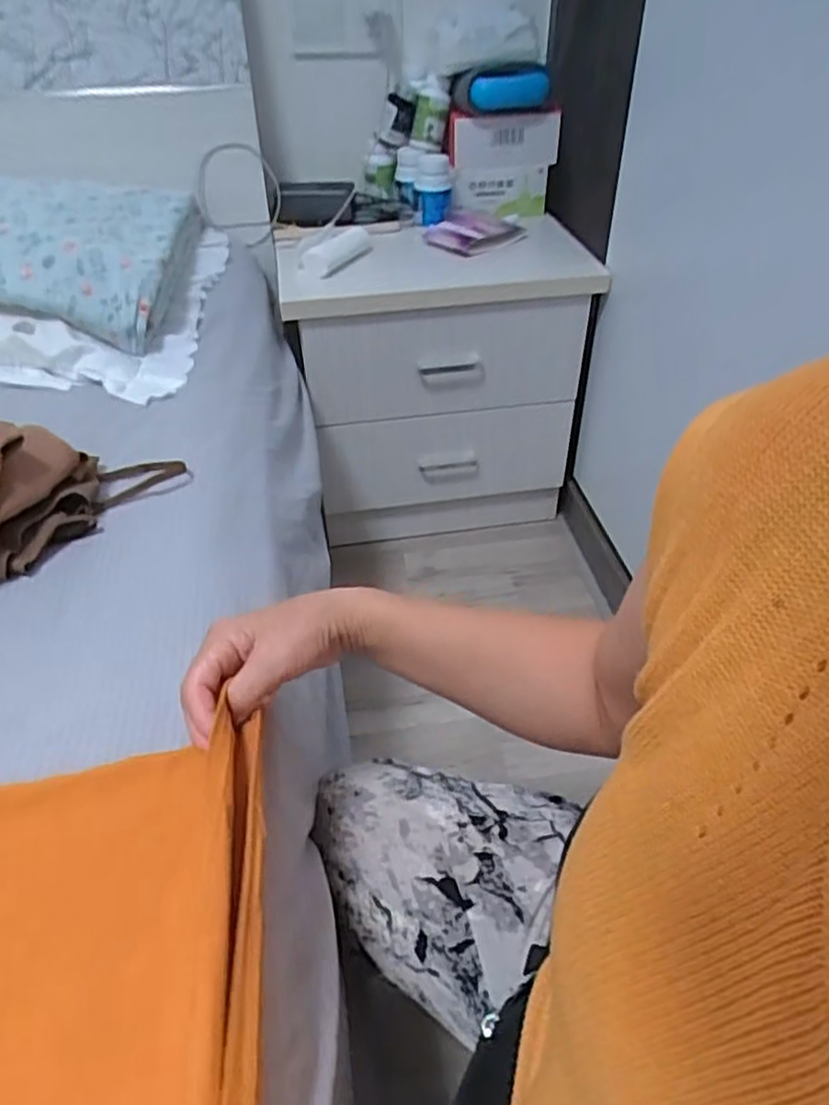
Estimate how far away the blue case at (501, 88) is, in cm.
109.2
